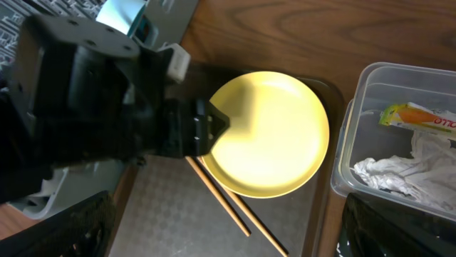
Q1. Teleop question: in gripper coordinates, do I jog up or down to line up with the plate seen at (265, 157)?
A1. Down.

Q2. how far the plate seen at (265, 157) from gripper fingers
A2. 0.249 m.

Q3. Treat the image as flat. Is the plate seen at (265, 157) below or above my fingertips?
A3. Above.

